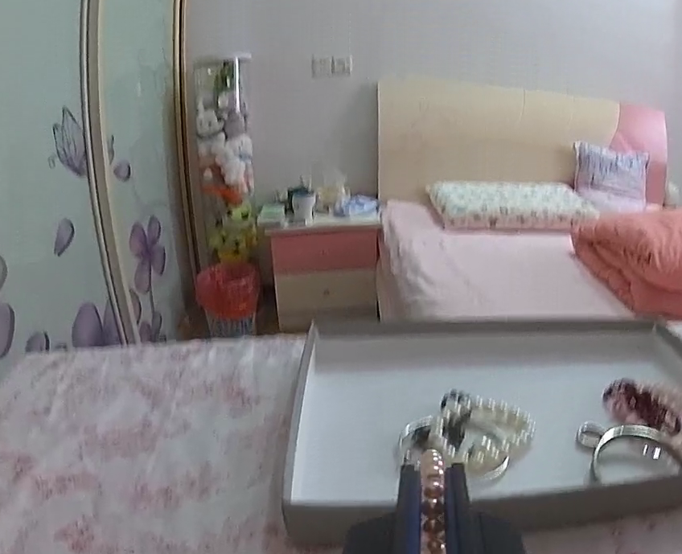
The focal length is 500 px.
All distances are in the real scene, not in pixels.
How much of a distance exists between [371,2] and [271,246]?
46.76 inches

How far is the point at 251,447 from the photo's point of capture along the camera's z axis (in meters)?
0.32

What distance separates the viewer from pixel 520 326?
41.2cm

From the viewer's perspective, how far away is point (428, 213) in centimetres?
203.4

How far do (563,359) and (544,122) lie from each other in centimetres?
204.2

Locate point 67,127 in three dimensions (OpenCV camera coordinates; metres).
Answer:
(-0.776, -0.441, 1.189)

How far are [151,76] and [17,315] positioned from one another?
46.03 inches

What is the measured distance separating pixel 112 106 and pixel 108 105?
0.04m

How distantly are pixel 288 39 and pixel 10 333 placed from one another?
1699 millimetres

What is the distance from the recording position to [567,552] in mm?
213

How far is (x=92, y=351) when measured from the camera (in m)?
0.47

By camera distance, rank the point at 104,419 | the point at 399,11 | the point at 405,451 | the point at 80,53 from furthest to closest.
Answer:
the point at 399,11, the point at 80,53, the point at 104,419, the point at 405,451

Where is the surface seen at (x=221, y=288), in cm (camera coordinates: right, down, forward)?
(-48.0, 3.4, 195.0)

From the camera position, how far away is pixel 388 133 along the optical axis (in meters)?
2.15

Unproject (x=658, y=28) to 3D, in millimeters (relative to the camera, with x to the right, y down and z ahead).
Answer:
(1558, -1415, 1983)

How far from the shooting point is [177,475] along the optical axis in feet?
0.98

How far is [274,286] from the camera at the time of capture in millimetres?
2065

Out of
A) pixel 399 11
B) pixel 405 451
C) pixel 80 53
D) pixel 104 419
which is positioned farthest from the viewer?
pixel 399 11

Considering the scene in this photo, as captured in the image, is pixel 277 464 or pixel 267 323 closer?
pixel 277 464

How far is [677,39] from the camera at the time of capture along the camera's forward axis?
6.541ft

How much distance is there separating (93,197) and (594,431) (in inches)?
57.95

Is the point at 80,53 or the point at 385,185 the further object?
the point at 385,185

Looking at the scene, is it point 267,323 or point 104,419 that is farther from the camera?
point 267,323
